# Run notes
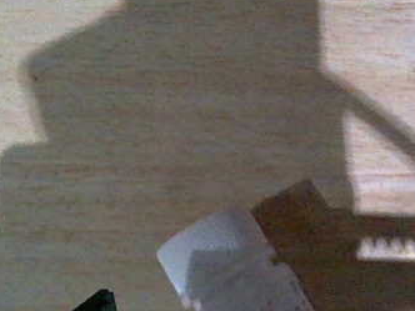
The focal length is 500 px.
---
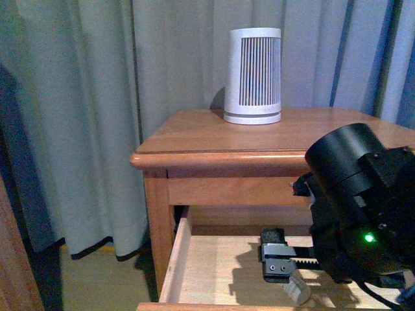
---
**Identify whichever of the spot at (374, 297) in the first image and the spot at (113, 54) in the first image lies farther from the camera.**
The spot at (113, 54) in the first image is further.

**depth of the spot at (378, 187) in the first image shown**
Approximately 13.3 centimetres.

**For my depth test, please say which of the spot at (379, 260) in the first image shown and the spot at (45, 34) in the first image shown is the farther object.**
My answer is the spot at (45, 34) in the first image shown.

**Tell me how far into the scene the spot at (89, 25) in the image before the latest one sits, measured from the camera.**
16.5 centimetres from the camera.

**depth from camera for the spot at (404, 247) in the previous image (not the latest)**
I'd estimate 12.8 centimetres.

